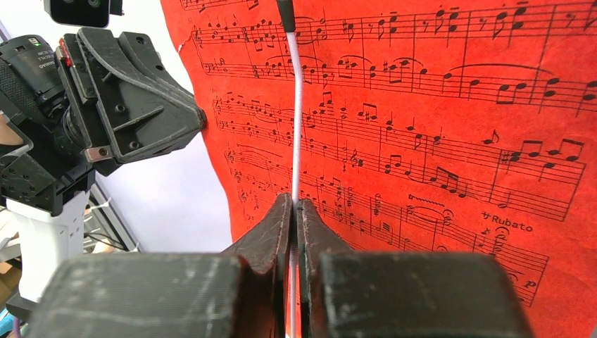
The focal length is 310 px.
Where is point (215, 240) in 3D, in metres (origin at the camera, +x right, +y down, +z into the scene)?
(-0.214, 0.177, 0.763)

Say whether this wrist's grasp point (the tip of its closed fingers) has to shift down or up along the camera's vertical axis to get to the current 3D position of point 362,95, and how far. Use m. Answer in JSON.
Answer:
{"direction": "up", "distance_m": 0.048}

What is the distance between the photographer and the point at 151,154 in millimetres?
236

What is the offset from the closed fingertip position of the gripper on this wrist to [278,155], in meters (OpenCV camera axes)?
(-0.010, -0.025, 0.029)

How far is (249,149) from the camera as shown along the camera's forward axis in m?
0.192

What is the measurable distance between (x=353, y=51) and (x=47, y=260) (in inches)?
17.28

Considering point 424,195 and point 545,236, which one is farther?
point 424,195

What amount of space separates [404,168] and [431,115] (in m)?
0.027

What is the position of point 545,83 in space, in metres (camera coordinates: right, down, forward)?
(0.072, -0.025, 0.088)

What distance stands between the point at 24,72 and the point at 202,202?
0.479m

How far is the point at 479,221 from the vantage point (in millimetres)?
119

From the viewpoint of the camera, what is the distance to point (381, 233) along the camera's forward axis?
0.154m

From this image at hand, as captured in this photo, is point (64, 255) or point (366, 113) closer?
point (366, 113)

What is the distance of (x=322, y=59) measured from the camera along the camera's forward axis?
131 mm

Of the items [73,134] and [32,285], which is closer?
[73,134]

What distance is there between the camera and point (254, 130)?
0.181 meters

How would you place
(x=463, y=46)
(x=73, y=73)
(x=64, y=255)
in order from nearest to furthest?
1. (x=463, y=46)
2. (x=73, y=73)
3. (x=64, y=255)

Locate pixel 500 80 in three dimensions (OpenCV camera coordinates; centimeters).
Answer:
(6.3, -2.8, 9.4)

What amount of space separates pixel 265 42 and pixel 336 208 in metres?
0.093

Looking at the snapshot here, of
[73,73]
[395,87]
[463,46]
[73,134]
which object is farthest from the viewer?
[73,134]

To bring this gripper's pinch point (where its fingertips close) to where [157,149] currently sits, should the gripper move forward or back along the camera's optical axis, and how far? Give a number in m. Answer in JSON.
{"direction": "forward", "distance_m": 0.078}

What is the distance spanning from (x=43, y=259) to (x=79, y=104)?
256mm

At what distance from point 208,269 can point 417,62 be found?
0.103m

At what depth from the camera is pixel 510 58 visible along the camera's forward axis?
90 millimetres

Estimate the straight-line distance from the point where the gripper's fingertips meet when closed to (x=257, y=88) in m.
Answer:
0.066

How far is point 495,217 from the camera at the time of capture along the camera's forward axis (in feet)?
0.374

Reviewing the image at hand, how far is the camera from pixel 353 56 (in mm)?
122
